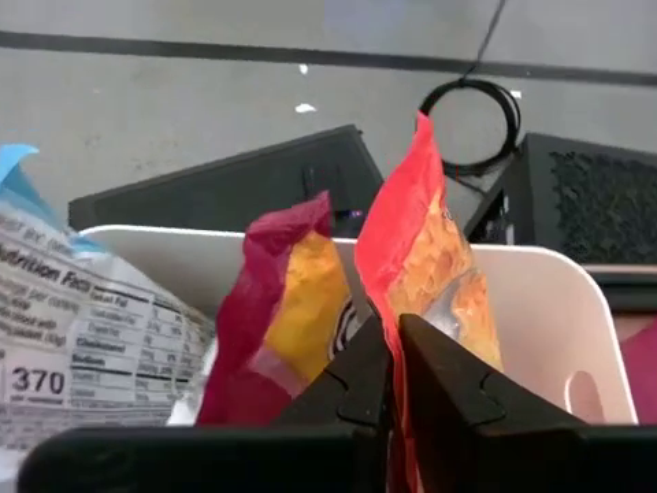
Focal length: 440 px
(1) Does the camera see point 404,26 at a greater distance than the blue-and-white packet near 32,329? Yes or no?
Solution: yes
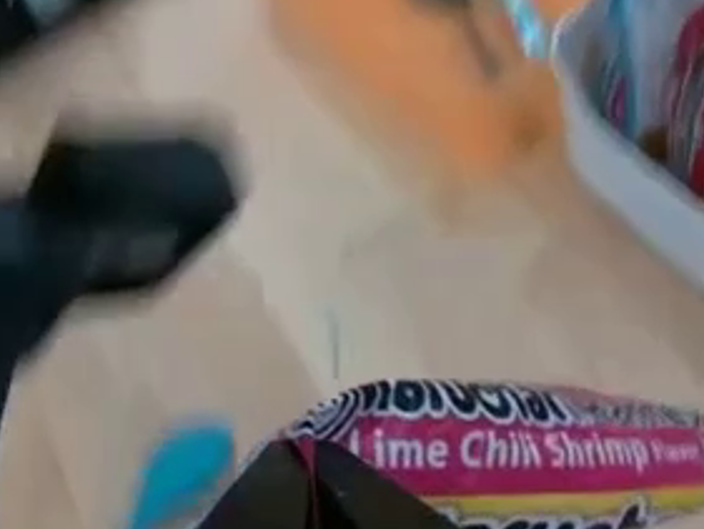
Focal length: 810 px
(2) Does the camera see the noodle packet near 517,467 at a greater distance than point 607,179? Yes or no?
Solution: no
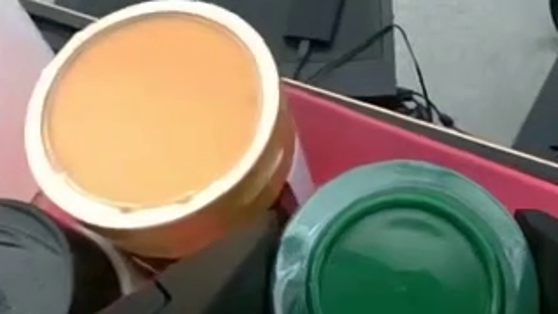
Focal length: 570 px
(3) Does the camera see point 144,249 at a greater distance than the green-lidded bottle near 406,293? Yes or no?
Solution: yes
